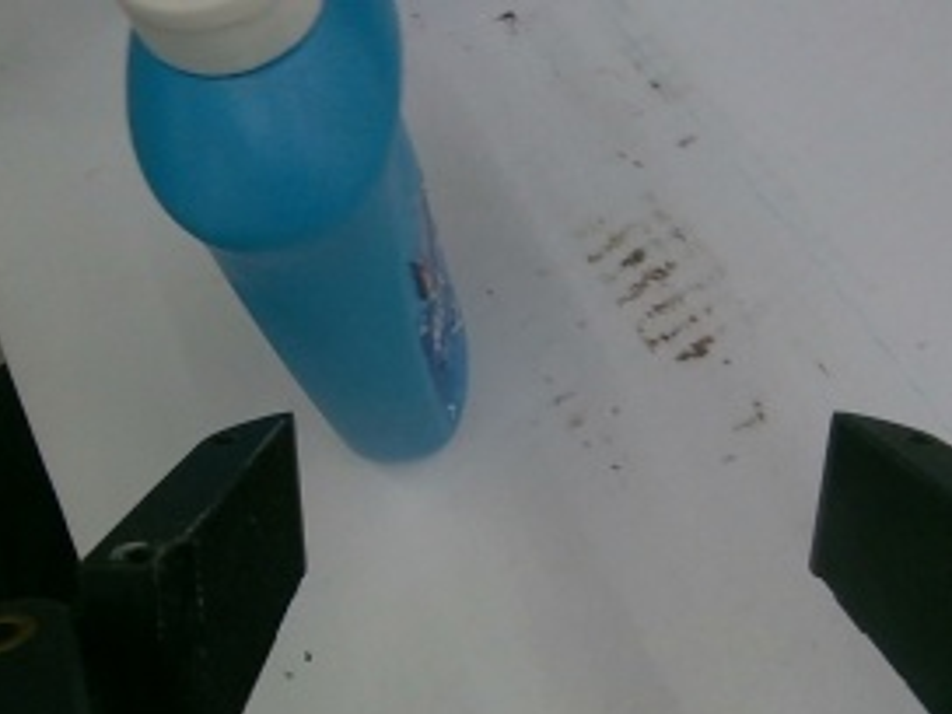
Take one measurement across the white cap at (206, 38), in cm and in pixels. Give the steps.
Real size ≈ 2.5 cm
Opposite edges: (141, 38), (302, 38)
Size in the image = 302 - 141 = 161 px
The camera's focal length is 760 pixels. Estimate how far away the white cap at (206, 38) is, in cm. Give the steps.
Distance = focal length * real size / size in the image = 760 * 2.5 / 161 = 11.8 cm
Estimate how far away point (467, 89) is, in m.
0.334
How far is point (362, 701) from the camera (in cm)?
25.7
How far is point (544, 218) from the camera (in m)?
0.312
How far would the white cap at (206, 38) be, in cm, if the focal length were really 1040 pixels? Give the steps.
Distance = focal length * real size / size in the image = 1040 * 2.5 / 161 = 16.1 cm
